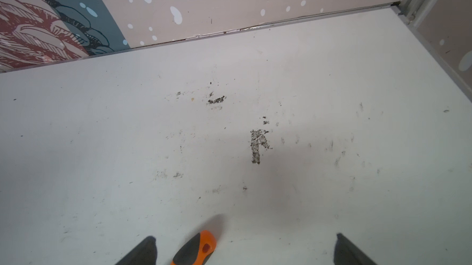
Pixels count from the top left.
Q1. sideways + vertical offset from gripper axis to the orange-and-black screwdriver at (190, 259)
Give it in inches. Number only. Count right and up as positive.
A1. [-1.9, -2.9]

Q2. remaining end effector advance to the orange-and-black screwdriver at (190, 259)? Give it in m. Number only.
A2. 0.039

